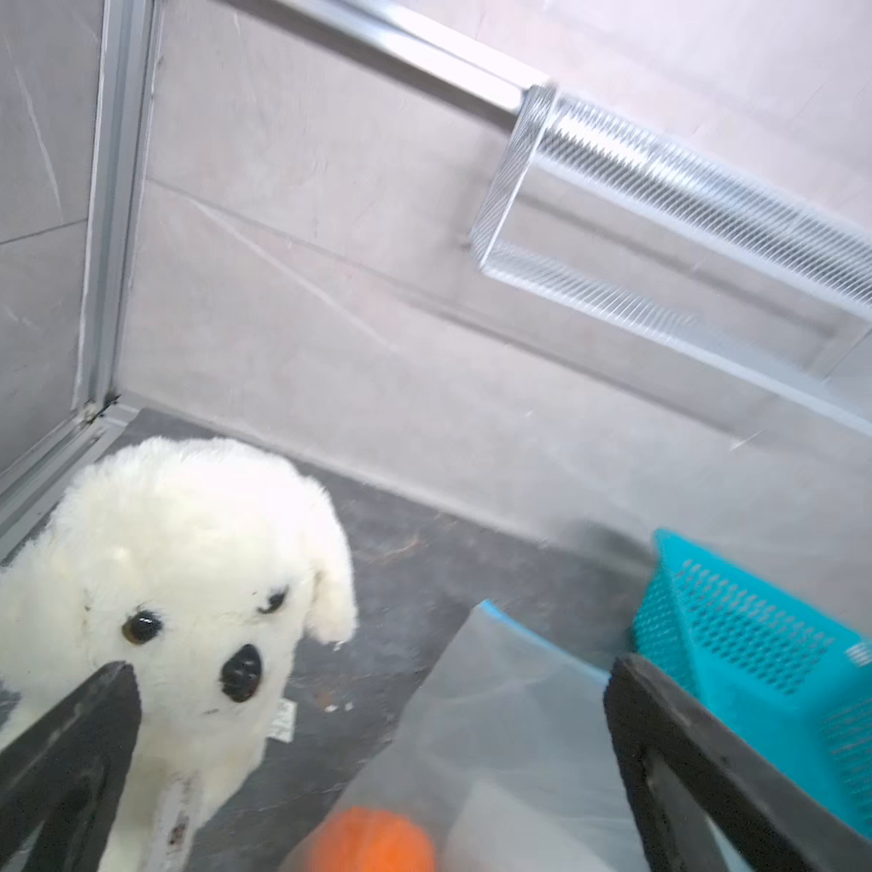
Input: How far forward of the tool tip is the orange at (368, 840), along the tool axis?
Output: Roughly 60 millimetres
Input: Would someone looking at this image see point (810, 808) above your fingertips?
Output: No
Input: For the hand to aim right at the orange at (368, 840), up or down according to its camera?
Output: Down
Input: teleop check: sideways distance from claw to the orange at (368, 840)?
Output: Left: 3 millimetres
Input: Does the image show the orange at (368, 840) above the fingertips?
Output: No
